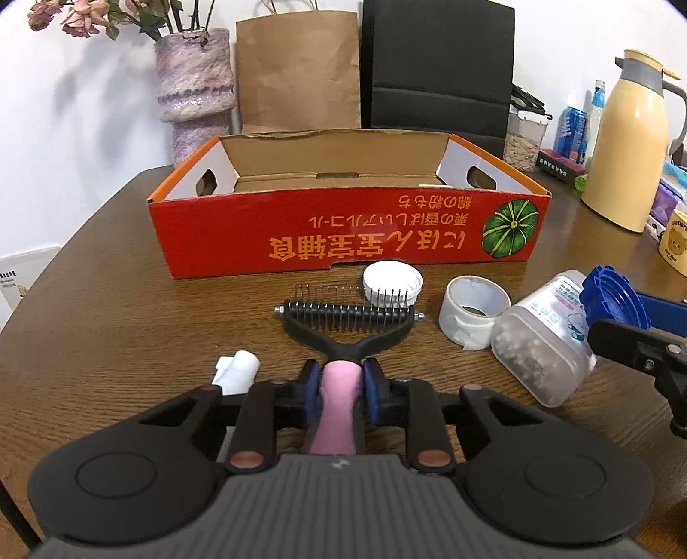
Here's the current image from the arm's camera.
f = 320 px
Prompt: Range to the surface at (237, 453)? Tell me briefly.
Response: It's roughly 6.1 centimeters from the lens.

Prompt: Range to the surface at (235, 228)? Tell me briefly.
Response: It's roughly 21.4 centimeters from the lens.

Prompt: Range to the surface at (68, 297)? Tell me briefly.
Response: It's roughly 21.6 centimeters from the lens.

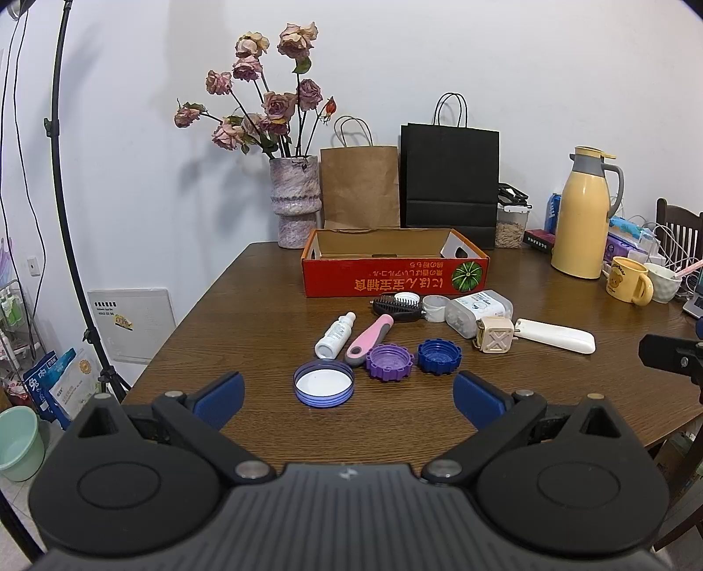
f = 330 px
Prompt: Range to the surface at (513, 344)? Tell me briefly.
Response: It's roughly 41.8 centimeters from the lens.

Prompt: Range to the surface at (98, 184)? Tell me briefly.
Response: It's roughly 84.9 centimeters from the lens.

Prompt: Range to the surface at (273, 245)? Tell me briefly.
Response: It's roughly 89.0 centimeters from the lens.

